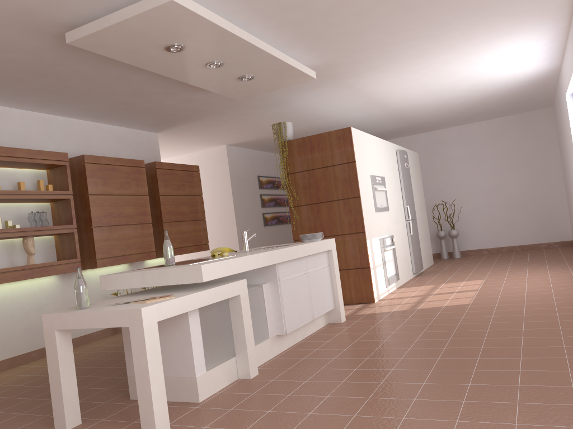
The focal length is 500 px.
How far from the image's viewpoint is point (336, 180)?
5688 mm

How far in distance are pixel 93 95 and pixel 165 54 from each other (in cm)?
152

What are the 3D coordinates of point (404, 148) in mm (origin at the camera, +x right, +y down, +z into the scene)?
(1879, -1049, 7916)

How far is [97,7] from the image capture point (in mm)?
3157

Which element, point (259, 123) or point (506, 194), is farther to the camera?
point (506, 194)

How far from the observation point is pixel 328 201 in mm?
5759

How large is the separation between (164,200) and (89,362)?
2.36 meters

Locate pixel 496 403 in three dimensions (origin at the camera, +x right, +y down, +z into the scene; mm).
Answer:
(985, 886, 2327)

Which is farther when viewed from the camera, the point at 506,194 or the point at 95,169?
the point at 506,194

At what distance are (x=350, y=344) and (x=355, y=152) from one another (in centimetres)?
253

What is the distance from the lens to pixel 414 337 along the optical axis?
149 inches

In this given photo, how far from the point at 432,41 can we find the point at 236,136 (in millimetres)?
3846

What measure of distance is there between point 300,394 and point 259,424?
0.43m

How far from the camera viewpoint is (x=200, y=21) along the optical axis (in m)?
3.24

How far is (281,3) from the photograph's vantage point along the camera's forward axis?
3.44 m

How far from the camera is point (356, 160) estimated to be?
221 inches

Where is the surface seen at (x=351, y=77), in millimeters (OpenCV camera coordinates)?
(704, -1497, 5409)

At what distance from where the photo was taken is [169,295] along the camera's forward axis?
9.13 ft

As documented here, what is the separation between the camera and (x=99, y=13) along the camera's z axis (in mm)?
3233

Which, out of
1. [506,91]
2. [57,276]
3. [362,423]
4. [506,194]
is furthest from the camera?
[506,194]

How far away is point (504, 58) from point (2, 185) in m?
5.34

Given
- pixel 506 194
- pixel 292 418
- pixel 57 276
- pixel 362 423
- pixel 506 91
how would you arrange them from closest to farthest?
pixel 362 423
pixel 292 418
pixel 57 276
pixel 506 91
pixel 506 194

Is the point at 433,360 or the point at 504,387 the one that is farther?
the point at 433,360
